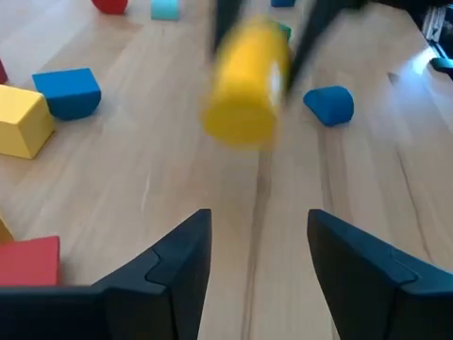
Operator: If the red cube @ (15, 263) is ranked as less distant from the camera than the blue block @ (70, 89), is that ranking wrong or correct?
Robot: Correct.
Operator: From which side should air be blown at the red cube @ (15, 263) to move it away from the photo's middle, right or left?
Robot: Right.
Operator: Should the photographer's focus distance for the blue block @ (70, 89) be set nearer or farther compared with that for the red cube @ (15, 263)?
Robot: Farther.
